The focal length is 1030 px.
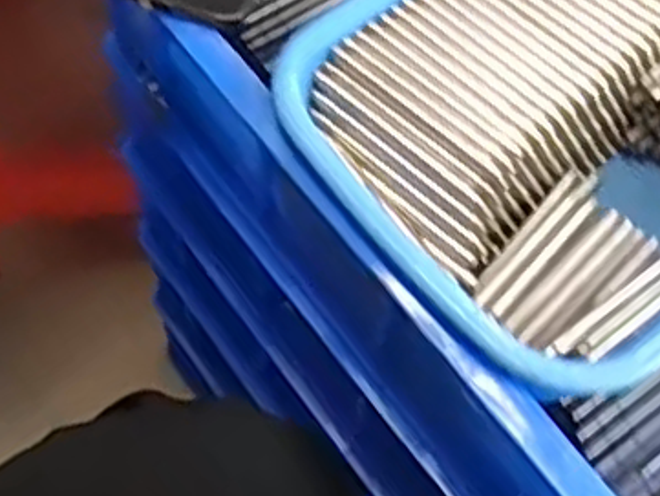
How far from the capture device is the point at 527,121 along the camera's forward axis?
1.506 feet

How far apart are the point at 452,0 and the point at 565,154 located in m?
0.09

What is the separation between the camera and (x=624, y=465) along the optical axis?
438mm

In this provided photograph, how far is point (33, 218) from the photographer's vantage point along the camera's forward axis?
933 millimetres

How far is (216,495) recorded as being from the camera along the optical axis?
431 mm

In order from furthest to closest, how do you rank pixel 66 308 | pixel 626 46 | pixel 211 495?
pixel 66 308, pixel 626 46, pixel 211 495

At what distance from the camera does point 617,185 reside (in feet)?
1.67

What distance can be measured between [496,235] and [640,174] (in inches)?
3.88

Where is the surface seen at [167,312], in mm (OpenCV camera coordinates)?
(-128, 49, 822)

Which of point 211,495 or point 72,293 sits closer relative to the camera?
point 211,495

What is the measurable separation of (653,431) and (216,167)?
244 mm

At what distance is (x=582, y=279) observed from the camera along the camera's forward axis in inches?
17.63

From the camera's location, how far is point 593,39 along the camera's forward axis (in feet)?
1.59

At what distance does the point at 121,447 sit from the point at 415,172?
0.17 meters

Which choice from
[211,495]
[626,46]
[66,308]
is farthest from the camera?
[66,308]

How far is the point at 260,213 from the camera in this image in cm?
52.8

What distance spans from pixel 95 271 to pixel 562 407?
0.58 meters

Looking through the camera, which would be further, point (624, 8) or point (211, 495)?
point (624, 8)

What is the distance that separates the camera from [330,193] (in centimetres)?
43.4

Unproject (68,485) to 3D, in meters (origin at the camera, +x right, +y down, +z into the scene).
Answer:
(-0.105, 0.095, 0.425)

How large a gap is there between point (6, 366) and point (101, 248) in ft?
0.43

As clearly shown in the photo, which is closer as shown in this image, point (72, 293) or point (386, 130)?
point (386, 130)

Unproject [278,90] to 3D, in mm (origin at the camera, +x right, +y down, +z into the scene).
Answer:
(-22, -67, 433)
